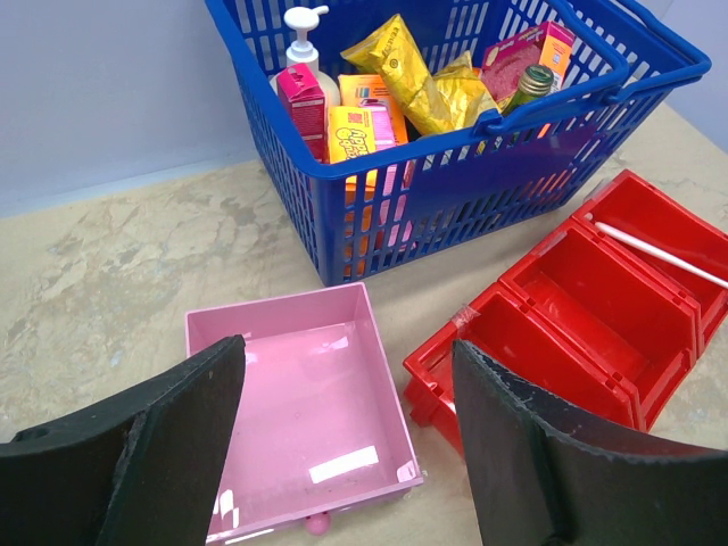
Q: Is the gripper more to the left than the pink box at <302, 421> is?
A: No
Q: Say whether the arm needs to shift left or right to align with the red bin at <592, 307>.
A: Right
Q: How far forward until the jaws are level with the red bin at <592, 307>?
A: 8.2 inches
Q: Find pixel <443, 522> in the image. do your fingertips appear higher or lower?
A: Higher
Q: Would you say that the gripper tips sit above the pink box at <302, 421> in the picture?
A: Yes
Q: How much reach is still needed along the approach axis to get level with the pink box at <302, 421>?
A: 3.2 inches
